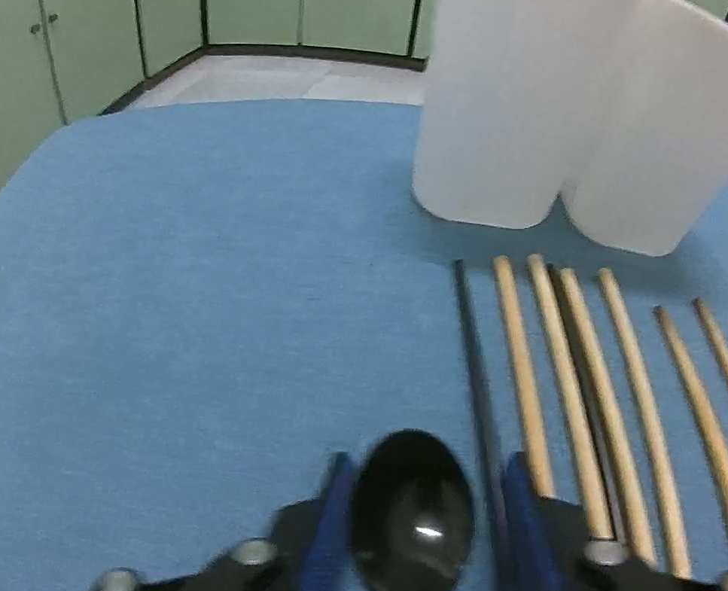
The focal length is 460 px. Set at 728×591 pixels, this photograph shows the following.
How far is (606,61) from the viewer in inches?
5.21

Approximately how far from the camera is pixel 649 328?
16.9 centimetres

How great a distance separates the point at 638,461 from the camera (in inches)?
5.05

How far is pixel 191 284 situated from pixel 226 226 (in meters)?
0.036

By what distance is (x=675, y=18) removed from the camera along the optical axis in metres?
0.111

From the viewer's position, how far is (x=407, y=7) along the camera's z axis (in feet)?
5.072

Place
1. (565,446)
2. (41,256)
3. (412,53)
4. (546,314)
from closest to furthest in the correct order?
(565,446)
(546,314)
(41,256)
(412,53)

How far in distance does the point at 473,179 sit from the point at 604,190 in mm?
63

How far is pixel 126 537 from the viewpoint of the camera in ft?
0.356

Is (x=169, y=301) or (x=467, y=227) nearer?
(x=169, y=301)

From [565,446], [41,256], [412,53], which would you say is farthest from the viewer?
[412,53]

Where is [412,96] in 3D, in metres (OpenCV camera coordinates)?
(0.148, -0.703, 1.521)

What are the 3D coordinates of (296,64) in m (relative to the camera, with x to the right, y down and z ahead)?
(-0.303, -0.954, 1.731)

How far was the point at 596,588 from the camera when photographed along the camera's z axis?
2.40 inches

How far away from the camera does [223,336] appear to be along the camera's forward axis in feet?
0.519

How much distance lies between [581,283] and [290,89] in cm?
158.7

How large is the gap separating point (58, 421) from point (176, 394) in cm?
4.8

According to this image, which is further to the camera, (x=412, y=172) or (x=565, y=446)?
(x=412, y=172)

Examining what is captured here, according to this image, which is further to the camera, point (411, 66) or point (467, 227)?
point (411, 66)

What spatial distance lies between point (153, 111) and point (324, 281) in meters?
0.216

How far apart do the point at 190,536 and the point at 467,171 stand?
166 mm

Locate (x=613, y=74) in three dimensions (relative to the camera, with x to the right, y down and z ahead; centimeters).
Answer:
(8.6, -8.4, 13.7)

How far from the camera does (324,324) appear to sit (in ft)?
0.537
